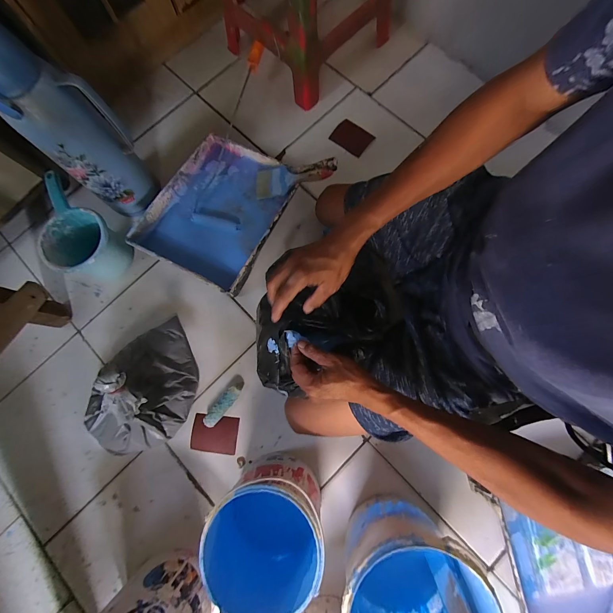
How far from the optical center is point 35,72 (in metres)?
0.42

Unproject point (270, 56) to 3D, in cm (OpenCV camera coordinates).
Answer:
(-9.1, -63.9, 73.0)

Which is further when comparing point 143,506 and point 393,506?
point 143,506

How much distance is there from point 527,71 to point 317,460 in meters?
0.66

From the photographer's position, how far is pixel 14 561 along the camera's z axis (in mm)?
571

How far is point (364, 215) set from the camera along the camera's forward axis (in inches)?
13.69

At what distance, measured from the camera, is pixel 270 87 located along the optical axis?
29.87 inches

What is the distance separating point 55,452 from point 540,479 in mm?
847

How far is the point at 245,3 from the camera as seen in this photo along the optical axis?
0.79 m

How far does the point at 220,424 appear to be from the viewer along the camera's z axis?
2.030 feet

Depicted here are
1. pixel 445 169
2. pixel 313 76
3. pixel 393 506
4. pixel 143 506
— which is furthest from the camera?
pixel 313 76

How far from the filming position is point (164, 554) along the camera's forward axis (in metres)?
0.56

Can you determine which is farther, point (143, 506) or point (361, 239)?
point (143, 506)

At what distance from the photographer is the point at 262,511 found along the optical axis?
581mm

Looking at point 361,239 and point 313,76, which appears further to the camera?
point 313,76

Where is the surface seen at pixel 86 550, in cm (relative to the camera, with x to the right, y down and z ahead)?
(-44.2, 49.1, 57.2)

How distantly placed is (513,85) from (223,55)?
0.82 metres

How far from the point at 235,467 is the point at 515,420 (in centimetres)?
51.5

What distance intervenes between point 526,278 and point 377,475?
1.704ft

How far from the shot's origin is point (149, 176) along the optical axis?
2.231ft

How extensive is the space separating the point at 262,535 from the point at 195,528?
146 mm

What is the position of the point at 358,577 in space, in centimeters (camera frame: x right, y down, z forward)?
(7.1, 37.1, 38.9)

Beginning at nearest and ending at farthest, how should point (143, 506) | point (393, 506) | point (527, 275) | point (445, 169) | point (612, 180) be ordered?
point (612, 180)
point (527, 275)
point (445, 169)
point (393, 506)
point (143, 506)
